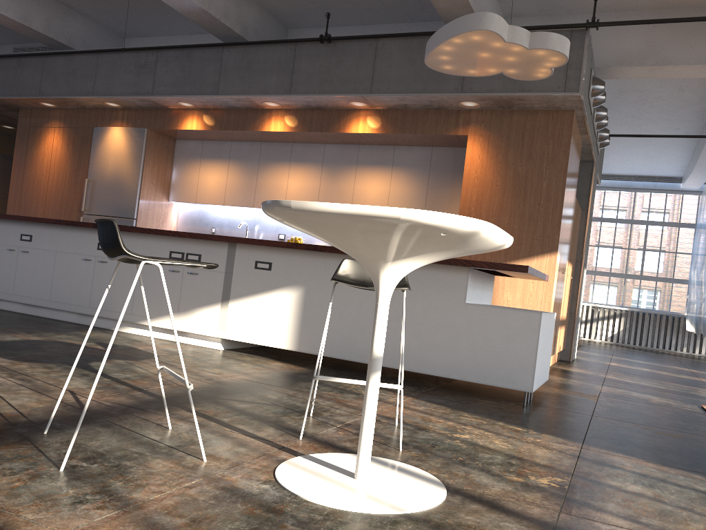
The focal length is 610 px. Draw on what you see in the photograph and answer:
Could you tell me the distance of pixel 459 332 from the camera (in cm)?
438

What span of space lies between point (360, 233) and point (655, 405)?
4.05 m

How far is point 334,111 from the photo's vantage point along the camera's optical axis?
7247 mm

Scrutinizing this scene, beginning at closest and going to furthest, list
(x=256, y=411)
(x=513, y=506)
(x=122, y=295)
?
1. (x=513, y=506)
2. (x=256, y=411)
3. (x=122, y=295)

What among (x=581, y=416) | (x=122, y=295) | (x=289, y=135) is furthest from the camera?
(x=289, y=135)

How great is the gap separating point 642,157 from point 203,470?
41.1ft

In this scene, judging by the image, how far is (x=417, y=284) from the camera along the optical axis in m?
4.51

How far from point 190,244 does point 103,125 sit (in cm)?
440

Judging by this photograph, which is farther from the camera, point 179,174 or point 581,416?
point 179,174

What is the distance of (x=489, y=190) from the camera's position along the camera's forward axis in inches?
255

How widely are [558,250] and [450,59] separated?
2.26 meters

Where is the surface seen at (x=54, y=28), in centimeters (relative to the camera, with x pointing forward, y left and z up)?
(821, 436, 335)

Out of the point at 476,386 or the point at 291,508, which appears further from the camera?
the point at 476,386

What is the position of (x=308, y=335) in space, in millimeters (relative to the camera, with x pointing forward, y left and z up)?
(4830, 557, -453)

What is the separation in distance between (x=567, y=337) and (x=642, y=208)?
25.2ft

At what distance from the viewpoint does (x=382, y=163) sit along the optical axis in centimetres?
757

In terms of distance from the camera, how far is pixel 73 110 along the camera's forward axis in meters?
8.85

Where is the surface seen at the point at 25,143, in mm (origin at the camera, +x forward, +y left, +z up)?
(9180, 5312, 2020)

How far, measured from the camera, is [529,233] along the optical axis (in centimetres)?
630

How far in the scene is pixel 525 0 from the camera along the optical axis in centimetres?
663

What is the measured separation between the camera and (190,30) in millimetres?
8667

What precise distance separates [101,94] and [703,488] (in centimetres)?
807

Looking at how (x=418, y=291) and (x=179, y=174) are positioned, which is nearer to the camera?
(x=418, y=291)
